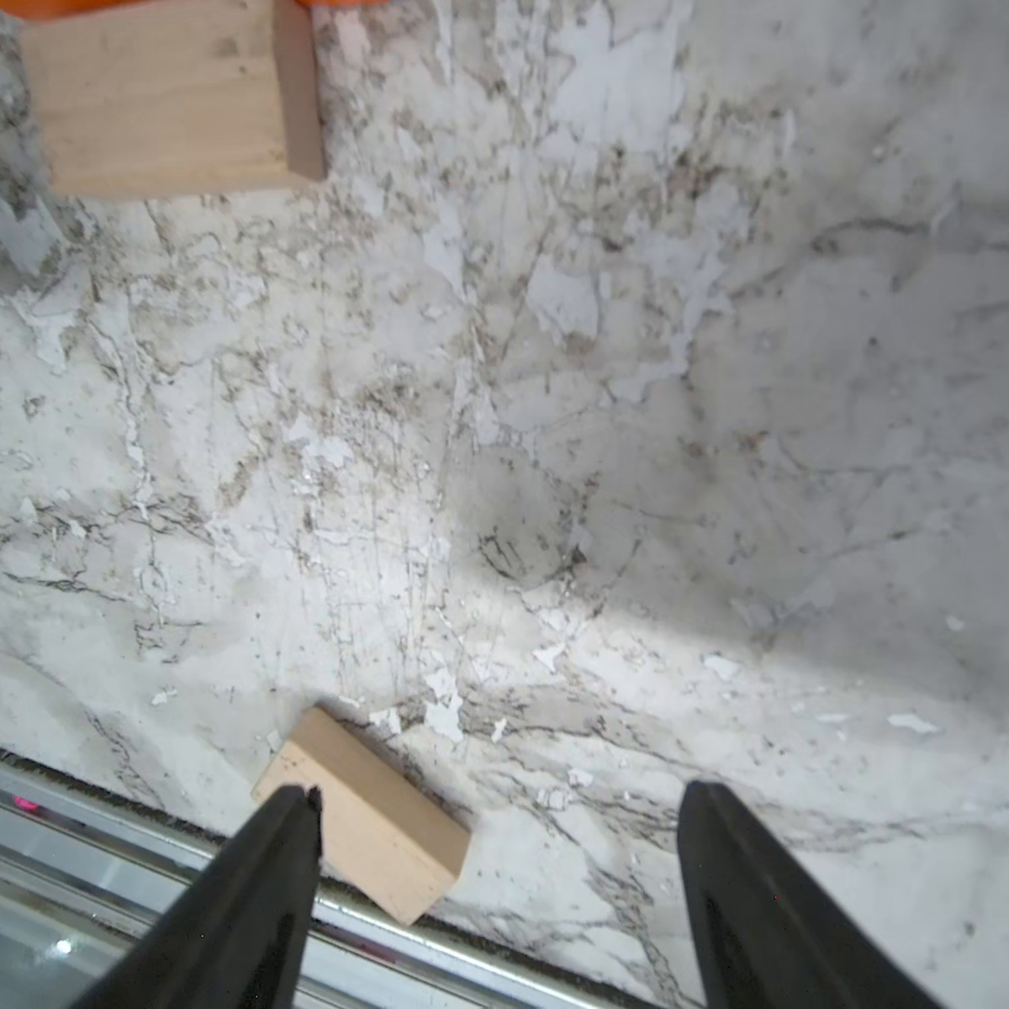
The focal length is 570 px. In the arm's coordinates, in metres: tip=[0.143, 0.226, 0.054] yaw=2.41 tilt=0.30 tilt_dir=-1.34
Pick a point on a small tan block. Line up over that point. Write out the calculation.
Small tan block: at (393, 842)
Going straight down, the gripper lands at: (538, 660)
Offset right in the picture: about -0.035 m
Offset up in the picture: about -0.051 m
Picture right, in the arm's axes = (cos(yaw), sin(yaw)) = (cos(2.41), sin(2.41)) = (-0.744, 0.668)
Picture up, in the arm's axes = (-sin(yaw), cos(yaw)) = (-0.668, -0.744)
Move = offset right * picture right + offset up * picture up = -0.035 * (-0.744, 0.668) + (-0.051) * (-0.668, -0.744) = (0.060, 0.015) m
Target = tip + move = (0.143, 0.226) + (0.060, 0.015) = (0.203, 0.241) m
Length of the move = sqrt(0.060^2 + 0.015^2) = 0.062 m
Lined up before the move (within 0.02 m)? 0.062 >= 0.02, so no
